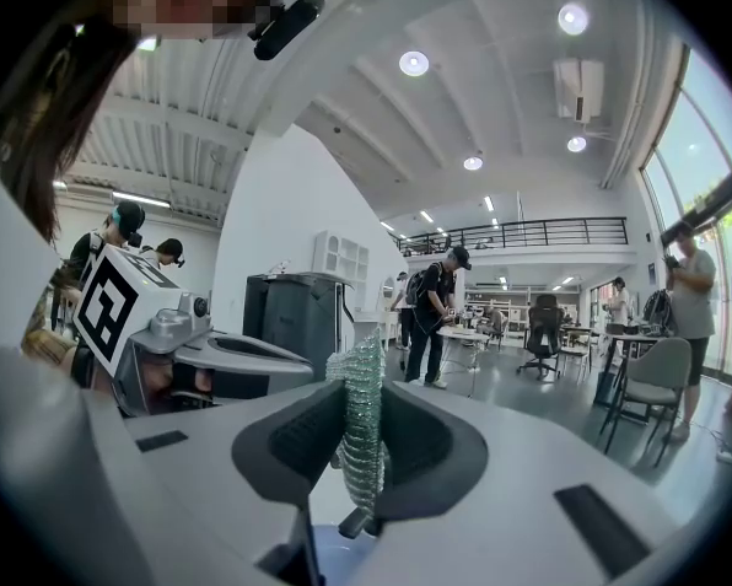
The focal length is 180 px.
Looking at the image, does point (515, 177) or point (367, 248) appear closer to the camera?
point (367, 248)

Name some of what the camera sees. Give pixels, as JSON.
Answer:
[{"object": "scrubber", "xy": [364, 408]}]

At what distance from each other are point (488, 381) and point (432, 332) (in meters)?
1.074

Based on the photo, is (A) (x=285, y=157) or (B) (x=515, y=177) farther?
(B) (x=515, y=177)

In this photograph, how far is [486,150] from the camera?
3958 millimetres

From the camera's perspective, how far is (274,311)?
125.5cm

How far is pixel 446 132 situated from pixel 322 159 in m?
3.889

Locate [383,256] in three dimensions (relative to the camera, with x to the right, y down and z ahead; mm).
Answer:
(362, -751, 3720)

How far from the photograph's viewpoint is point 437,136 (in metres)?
4.124

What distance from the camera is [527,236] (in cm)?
414.3

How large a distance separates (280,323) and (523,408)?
220.5 centimetres

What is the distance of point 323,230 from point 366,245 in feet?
3.049

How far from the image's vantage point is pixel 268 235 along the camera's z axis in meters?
2.006

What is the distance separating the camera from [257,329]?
1.513 metres

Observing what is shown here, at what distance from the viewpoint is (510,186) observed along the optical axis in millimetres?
4120

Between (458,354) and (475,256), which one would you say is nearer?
(458,354)

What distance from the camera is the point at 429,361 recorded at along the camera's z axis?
187.5 cm

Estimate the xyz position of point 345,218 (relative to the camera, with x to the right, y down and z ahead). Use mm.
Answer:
(-344, -1271, 2999)
